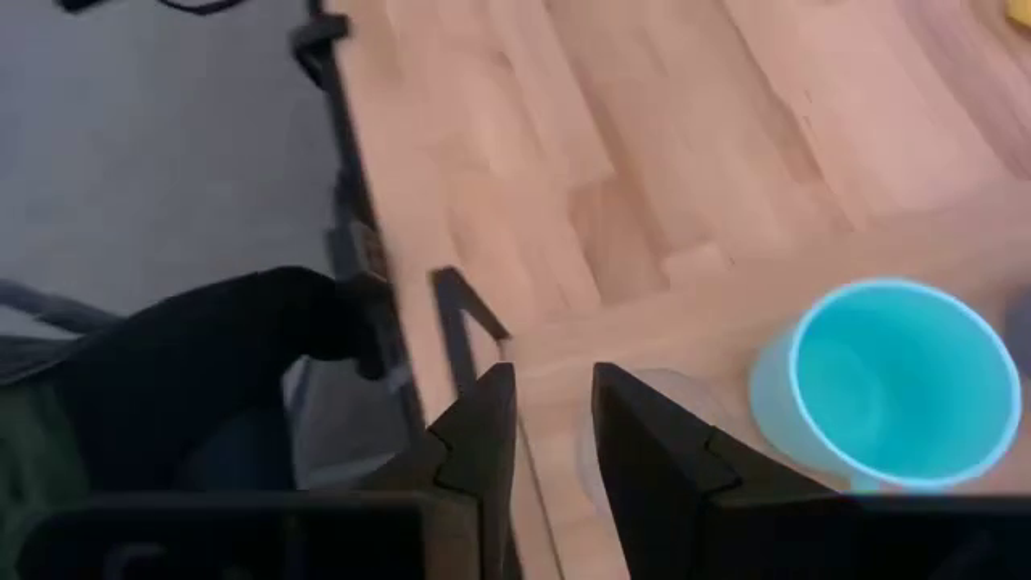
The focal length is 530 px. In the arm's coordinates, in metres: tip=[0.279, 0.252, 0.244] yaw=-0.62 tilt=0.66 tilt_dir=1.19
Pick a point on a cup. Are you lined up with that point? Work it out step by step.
Cup: pixel (886, 384)
Where the gripper would land if lowered straight down: (598, 424)
Gap right in the picture ≈ 0.156 m
Gap up in the picture ≈ 0.018 m
Picture right, in the arm's axes = (cos(yaw), sin(yaw)) = (cos(-0.62), sin(-0.62)) = (0.814, -0.581)
Picture up, in the arm's axes = (-sin(yaw), cos(yaw)) = (0.581, 0.814)
Move = gap right * picture right + gap up * picture up = 0.156 * (0.814, -0.581) + 0.018 * (0.581, 0.814) = (0.137, -0.076) m
New position = tip + move = (0.279, 0.252) + (0.137, -0.076) = (0.416, 0.176) m
Length of the move = sqrt(0.137^2 + (-0.076)^2) = 0.157 m
Lined up (within 0.02 m)? 0.157 >= 0.02, so no
